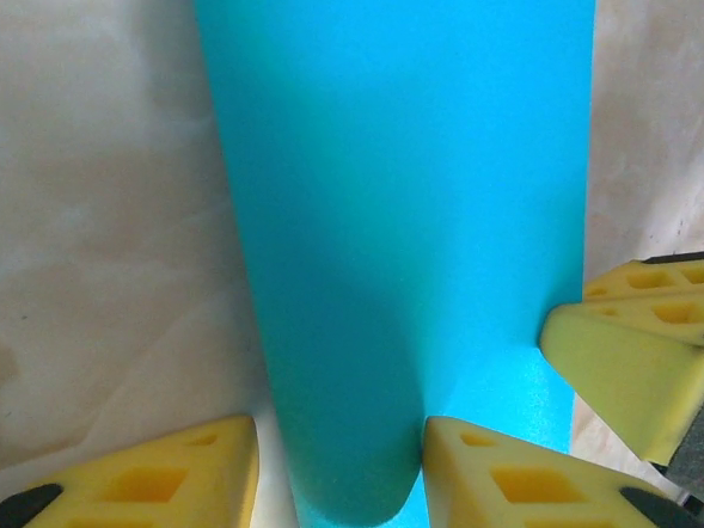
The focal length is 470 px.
What's the range from the camera to the surface at [110, 484]? Reply in plain English.

The surface at [110, 484] sits 0.065 m from the camera.

Camera distance of the surface at [306, 147]? Reply in plain English.

The camera's distance to the surface at [306, 147] comes out to 0.070 m.

I'd like the distance from the camera to the surface at [74, 436]. Reply in plain English.

The surface at [74, 436] is at a depth of 0.071 m.

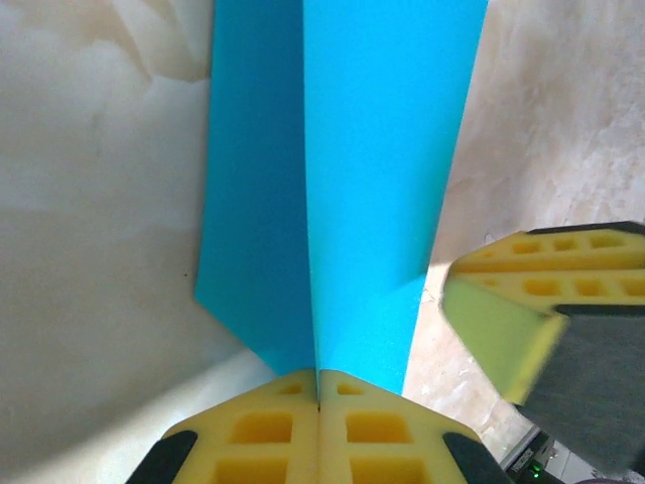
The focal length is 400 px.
What's the range from the camera to the surface at [250, 41]? Reply in plain English.

The surface at [250, 41] sits 0.079 m from the camera.

Camera distance of the surface at [399, 324]? Reply in plain English.

The camera's distance to the surface at [399, 324] comes out to 0.147 m.

I'd like the distance from the camera to the surface at [327, 400]. Reply in plain English.

The surface at [327, 400] is at a depth of 0.075 m.

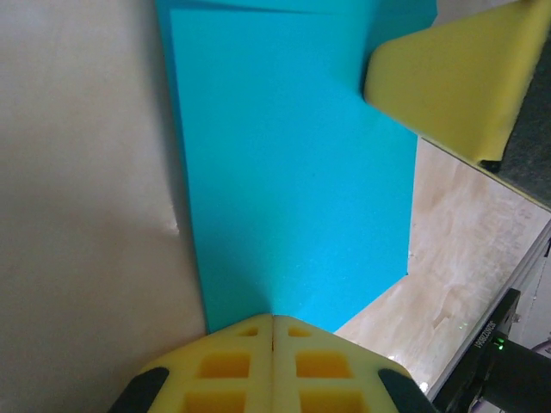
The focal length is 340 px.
What's the range from the camera to the surface at [95, 263]? Reply in plain English.

The surface at [95, 263] sits 0.059 m from the camera.

Camera distance of the surface at [188, 346]? Reply in plain English.

The camera's distance to the surface at [188, 346] comes out to 0.074 m.

I'd like the distance from the camera to the surface at [235, 150]. Reply in plain English.

The surface at [235, 150] is at a depth of 0.070 m.

